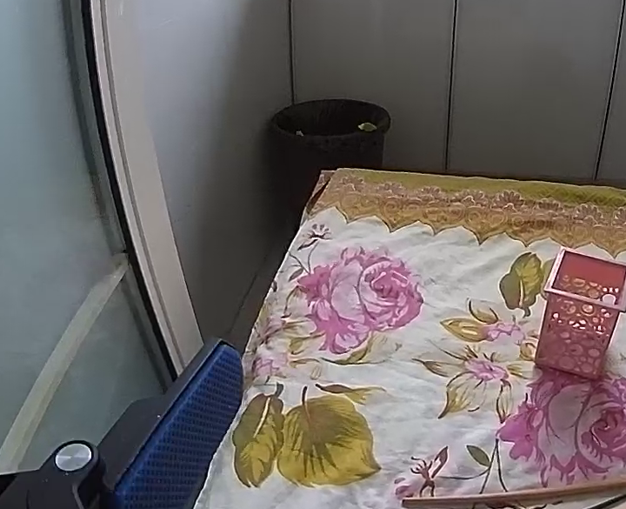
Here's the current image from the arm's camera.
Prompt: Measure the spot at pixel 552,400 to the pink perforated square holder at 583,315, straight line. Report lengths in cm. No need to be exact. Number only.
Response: 9

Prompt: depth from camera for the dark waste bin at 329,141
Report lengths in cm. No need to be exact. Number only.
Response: 103

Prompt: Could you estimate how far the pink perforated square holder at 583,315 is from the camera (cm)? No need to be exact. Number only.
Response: 43

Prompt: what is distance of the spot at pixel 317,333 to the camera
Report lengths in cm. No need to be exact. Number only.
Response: 56

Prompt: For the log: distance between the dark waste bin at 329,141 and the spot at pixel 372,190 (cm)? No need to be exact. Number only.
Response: 28

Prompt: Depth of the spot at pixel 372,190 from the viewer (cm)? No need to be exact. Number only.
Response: 79

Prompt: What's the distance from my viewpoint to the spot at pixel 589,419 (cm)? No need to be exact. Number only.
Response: 43

